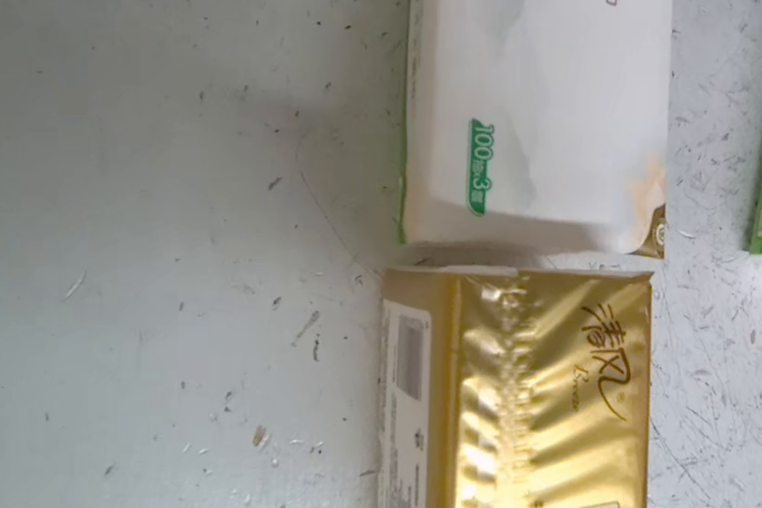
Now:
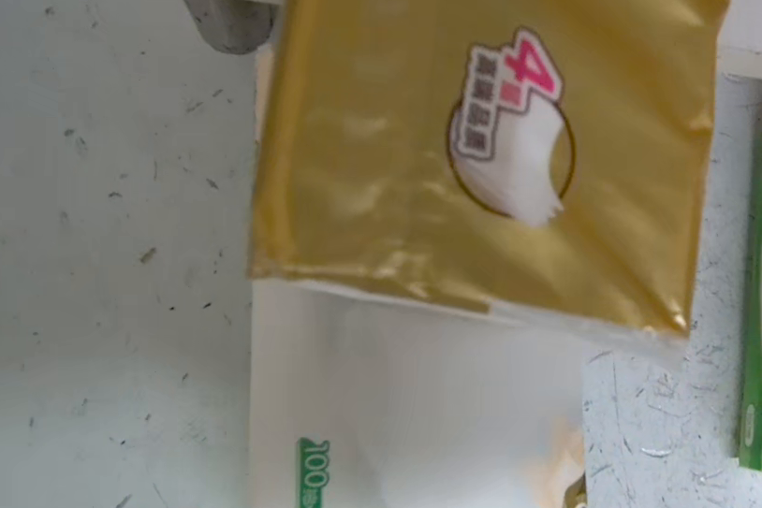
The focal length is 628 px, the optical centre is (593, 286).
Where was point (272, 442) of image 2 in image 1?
[449, 118]
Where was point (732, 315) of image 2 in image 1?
[754, 136]
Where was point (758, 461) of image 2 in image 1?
out of view
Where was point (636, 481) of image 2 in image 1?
[670, 253]
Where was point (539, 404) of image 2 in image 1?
[642, 137]
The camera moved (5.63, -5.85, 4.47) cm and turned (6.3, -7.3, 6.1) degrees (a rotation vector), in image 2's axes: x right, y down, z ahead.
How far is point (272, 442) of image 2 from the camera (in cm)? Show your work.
Match in image 1: (449, 118)
Lens distortion: small, but non-square pixels can throw off triangulation
Depth ≈ 15.5 cm
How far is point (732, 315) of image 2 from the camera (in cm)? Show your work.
Match in image 1: (754, 136)
Lens distortion: small, but non-square pixels can throw off triangulation
Depth ≈ 26.7 cm
